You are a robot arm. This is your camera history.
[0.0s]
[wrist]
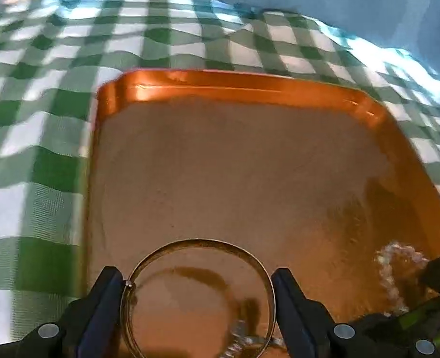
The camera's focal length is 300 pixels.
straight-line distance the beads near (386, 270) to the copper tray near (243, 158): 0.12 m
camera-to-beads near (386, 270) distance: 0.16 m
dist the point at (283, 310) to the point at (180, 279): 0.05 m
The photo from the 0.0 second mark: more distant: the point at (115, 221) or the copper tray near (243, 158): the copper tray near (243, 158)
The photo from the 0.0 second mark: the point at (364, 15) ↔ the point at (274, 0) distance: 0.13 m
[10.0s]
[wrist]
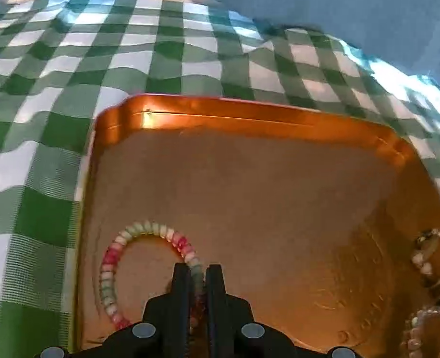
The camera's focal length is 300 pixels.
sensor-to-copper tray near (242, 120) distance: 0.20 m
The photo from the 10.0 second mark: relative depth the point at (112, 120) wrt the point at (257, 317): 0.04 m
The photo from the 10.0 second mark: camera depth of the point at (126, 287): 0.12 m
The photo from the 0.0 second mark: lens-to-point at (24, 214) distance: 0.12 m
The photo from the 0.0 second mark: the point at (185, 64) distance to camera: 0.24 m
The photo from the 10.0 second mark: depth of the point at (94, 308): 0.11 m
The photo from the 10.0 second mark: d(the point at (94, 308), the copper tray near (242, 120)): 0.15 m
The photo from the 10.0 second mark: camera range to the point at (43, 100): 0.17 m
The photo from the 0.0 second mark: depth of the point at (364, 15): 0.33 m
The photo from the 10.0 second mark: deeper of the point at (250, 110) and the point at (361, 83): the point at (361, 83)
